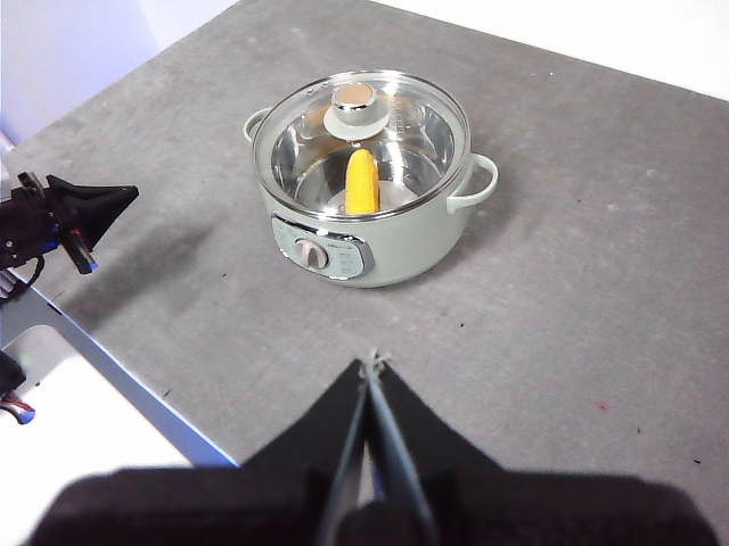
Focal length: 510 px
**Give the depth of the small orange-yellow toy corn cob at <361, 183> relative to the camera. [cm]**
59.8

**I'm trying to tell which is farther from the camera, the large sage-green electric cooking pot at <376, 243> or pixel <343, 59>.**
pixel <343, 59>

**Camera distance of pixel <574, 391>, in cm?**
51.2

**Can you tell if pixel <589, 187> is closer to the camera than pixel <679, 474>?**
no

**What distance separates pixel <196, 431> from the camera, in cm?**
52.5

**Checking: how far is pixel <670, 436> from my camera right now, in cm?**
47.9

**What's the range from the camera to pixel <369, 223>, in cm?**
49.4

